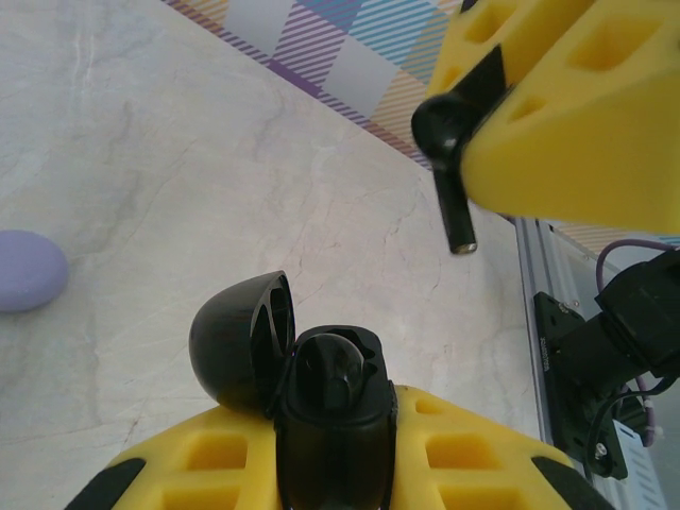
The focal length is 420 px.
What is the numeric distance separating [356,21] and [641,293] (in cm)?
48.5

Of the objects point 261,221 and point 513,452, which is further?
point 261,221

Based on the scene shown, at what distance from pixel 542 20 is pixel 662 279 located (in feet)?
1.110

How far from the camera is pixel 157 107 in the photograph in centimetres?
40.0

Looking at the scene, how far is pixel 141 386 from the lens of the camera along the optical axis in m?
0.229

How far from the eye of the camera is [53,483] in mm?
185

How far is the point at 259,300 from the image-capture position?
75mm

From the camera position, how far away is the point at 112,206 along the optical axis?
30.0 centimetres

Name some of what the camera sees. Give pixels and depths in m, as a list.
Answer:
- black earbud (441, 128): 0.076 m
- open charging case (327, 409): 0.067 m

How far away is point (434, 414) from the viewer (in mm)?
73

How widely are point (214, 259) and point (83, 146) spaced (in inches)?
5.54

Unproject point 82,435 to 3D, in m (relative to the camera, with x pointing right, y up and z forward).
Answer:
(-0.123, -0.087, 0.202)

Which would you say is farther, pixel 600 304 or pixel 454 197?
pixel 600 304

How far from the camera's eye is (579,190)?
7.2 centimetres

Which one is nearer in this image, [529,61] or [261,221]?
[529,61]

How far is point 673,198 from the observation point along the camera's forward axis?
0.222 feet

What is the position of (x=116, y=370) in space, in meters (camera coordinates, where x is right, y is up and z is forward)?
(-0.120, -0.063, 0.228)

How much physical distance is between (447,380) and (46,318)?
0.928 feet
